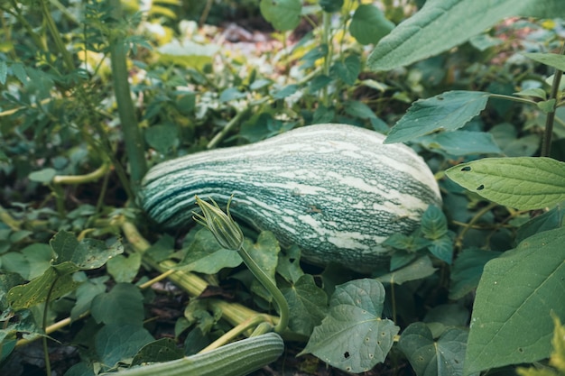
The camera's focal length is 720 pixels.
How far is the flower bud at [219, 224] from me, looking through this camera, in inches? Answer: Roughly 24.7 inches
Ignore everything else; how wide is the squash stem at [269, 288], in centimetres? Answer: Roughly 0.9 centimetres
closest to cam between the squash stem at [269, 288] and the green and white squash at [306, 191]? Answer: The squash stem
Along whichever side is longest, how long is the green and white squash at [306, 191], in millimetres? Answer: Roughly 338 millimetres
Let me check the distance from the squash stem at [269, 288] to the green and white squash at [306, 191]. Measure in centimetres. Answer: Roughly 17.4 centimetres
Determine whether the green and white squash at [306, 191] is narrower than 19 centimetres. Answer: Yep
